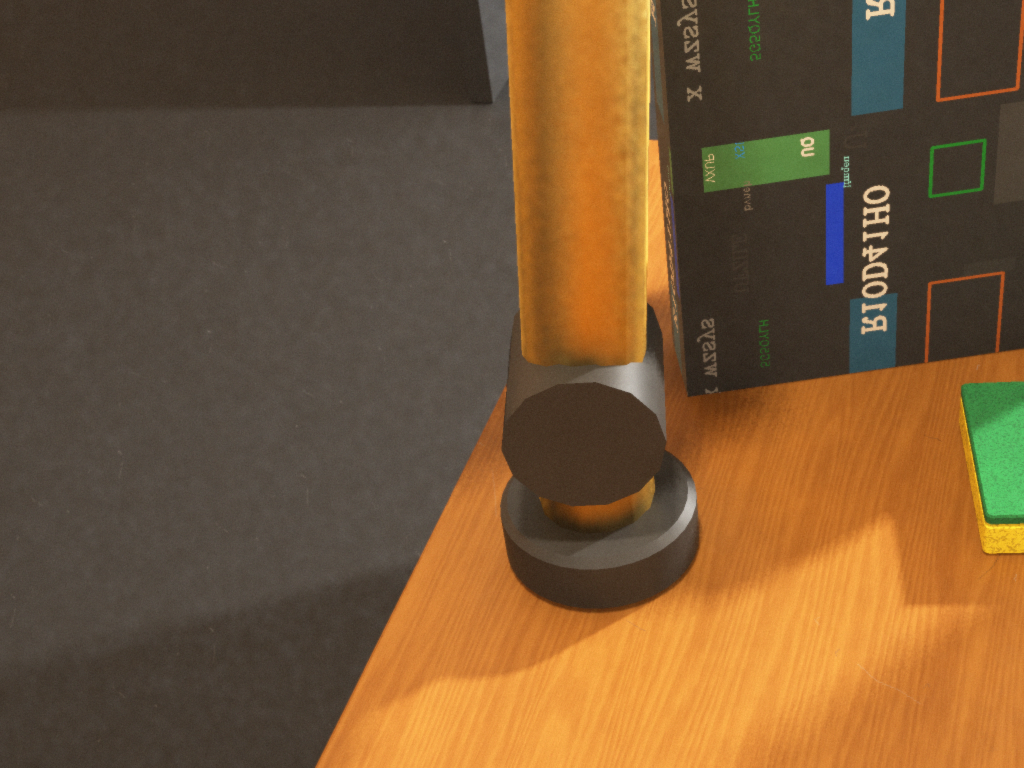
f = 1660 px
Query: Depth of pixel column 656, row 487 from the viewer? I need it in inches.
Result: 32.7
Query: Depth of pixel column 632, row 761 from the viewer? I need it in inches.
Result: 29.2
Query: Depth of pixel column 668, row 405 from the viewer? I need it in inches.
Result: 36.8
